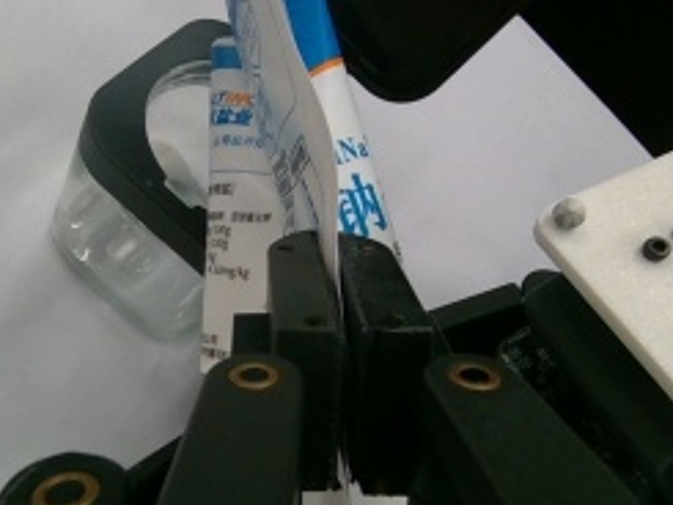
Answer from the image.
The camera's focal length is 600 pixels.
Question: Depth reading at the spot at [317, 314]?
Answer: Roughly 0.084m.

Question: How far back from the lens is the spot at [372, 388]?
Answer: Roughly 0.081m.

Question: Depth reading at the spot at [435, 470]?
Answer: Roughly 0.077m.

Question: Am I right that the spot at [119, 53] is closer to the camera than the spot at [94, 289], or not? (yes/no)
Answer: No.

Question: how far away is the spot at [284, 399] from the camera in this shot
Answer: Roughly 0.069m.

Question: Where along the depth axis is the spot at [31, 31], counting from the camera?
Answer: Roughly 0.248m.

Question: What's the distance between the spot at [119, 53] and the spot at [31, 31]?
Answer: Roughly 0.038m.

